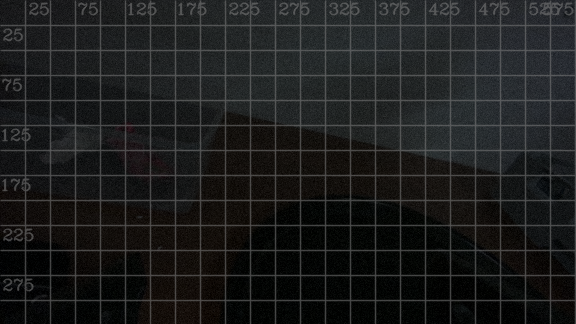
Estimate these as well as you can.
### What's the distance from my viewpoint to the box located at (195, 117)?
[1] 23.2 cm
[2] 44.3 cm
2

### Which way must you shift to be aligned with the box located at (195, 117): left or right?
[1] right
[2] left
2

